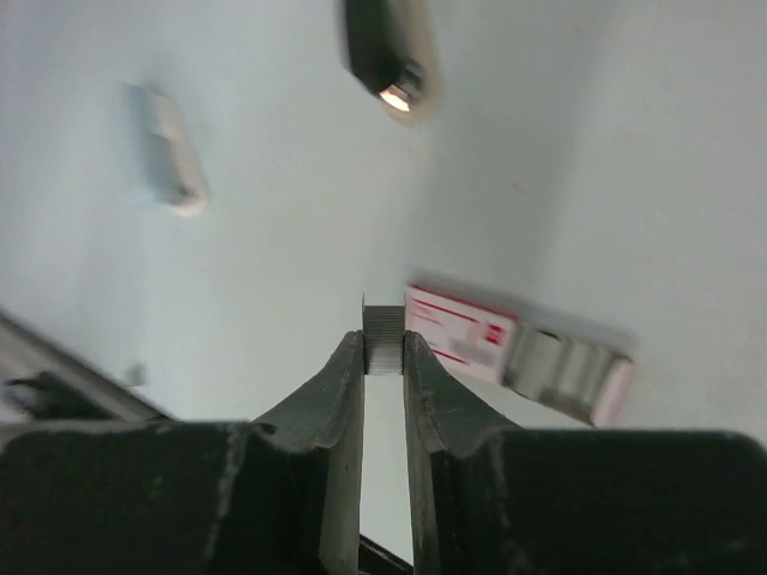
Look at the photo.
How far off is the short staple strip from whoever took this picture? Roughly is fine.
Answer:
6 inches
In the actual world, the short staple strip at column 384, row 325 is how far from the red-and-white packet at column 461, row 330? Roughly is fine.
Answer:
5 inches
